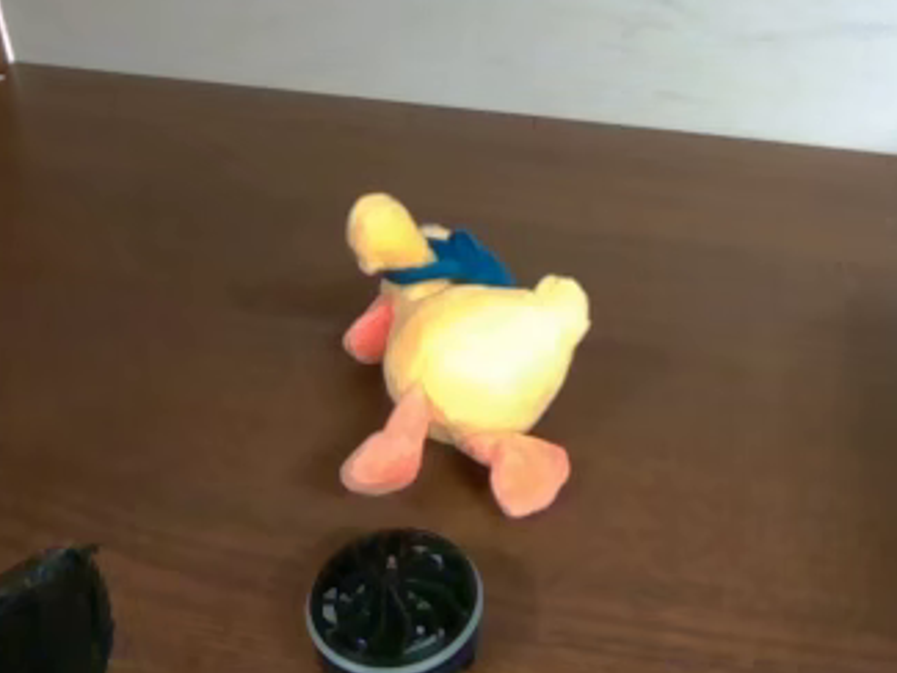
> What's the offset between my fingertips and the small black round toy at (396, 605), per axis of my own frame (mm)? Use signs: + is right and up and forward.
(-40, -128, 120)
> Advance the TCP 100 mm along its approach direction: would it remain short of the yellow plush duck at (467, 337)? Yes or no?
yes
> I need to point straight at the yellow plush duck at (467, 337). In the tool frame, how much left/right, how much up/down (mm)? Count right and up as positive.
(-24, -90)
